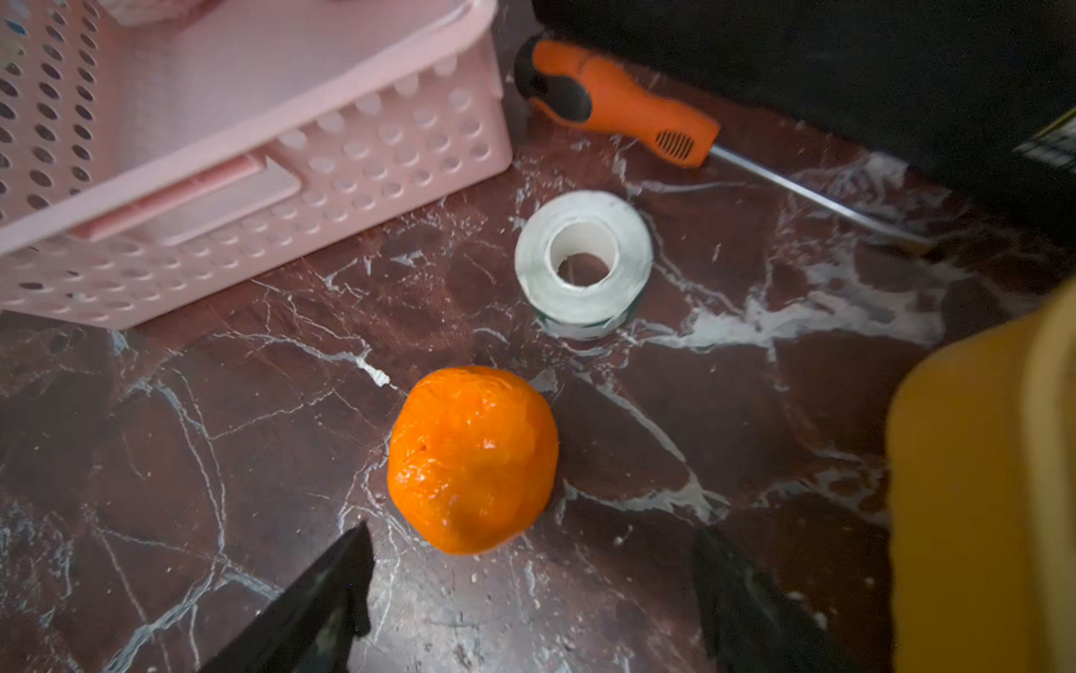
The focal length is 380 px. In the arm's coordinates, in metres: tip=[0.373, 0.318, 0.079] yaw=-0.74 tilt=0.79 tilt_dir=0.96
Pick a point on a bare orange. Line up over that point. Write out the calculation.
Bare orange: at (472, 457)
Going straight down, the gripper lands at: (550, 516)
Offset right in the picture ≈ -0.022 m
Offset up in the picture ≈ 0.020 m
Picture right, in the arm's axes = (cos(yaw), sin(yaw)) = (cos(-0.74), sin(-0.74)) = (0.738, -0.674)
Picture up, in the arm's axes = (-sin(yaw), cos(yaw)) = (0.674, 0.738)
Move = offset right · picture right + offset up · picture up = -0.022 · (0.738, -0.674) + 0.020 · (0.674, 0.738) = (-0.003, 0.030) m
Target = tip + move = (0.373, 0.318) + (-0.003, 0.030) = (0.370, 0.348) m
Distance to move = √((-0.003)² + 0.030²) = 0.030 m
Lined up before the move (within 0.02 m)? 0.030 ≥ 0.02, so no
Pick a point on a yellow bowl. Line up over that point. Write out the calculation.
Yellow bowl: at (960, 466)
Going straight down, the gripper lands at: (550, 516)
Offset right in the picture ≈ 0.115 m
Offset up in the picture ≈ 0.018 m
Picture right, in the arm's axes = (cos(yaw), sin(yaw)) = (cos(-0.74), sin(-0.74)) = (0.738, -0.674)
Picture up, in the arm's axes = (-sin(yaw), cos(yaw)) = (0.674, 0.738)
Move = offset right · picture right + offset up · picture up = 0.115 · (0.738, -0.674) + 0.018 · (0.674, 0.738) = (0.097, -0.064) m
Target = tip + move = (0.373, 0.318) + (0.097, -0.064) = (0.470, 0.254) m
Distance to move = √(0.097² + (-0.064)²) = 0.116 m
Lined up before the move (within 0.02 m)? 0.116 ≥ 0.02, so no
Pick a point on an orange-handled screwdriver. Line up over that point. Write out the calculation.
Orange-handled screwdriver: at (616, 105)
Going straight down, the gripper lands at: (550, 516)
Offset right in the picture ≈ 0.034 m
Offset up in the picture ≈ 0.163 m
Picture right, in the arm's axes = (cos(yaw), sin(yaw)) = (cos(-0.74), sin(-0.74)) = (0.738, -0.674)
Picture up, in the arm's axes = (-sin(yaw), cos(yaw)) = (0.674, 0.738)
Move = offset right · picture right + offset up · picture up = 0.034 · (0.738, -0.674) + 0.163 · (0.674, 0.738) = (0.135, 0.097) m
Target = tip + move = (0.373, 0.318) + (0.135, 0.097) = (0.508, 0.415) m
Distance to move = √(0.135² + 0.097²) = 0.166 m
Lined up before the move (within 0.02 m)? 0.166 ≥ 0.02, so no
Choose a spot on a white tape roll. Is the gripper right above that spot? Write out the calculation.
White tape roll: at (581, 261)
Going straight down, the gripper lands at: (550, 516)
Offset right in the picture ≈ 0.017 m
Offset up in the picture ≈ 0.104 m
Picture right, in the arm's axes = (cos(yaw), sin(yaw)) = (cos(-0.74), sin(-0.74)) = (0.738, -0.674)
Picture up, in the arm's axes = (-sin(yaw), cos(yaw)) = (0.674, 0.738)
Move = offset right · picture right + offset up · picture up = 0.017 · (0.738, -0.674) + 0.104 · (0.674, 0.738) = (0.083, 0.065) m
Target = tip + move = (0.373, 0.318) + (0.083, 0.065) = (0.456, 0.383) m
Distance to move = √(0.083² + 0.065²) = 0.105 m
Lined up (within 0.02 m)? 0.105 ≥ 0.02, so no
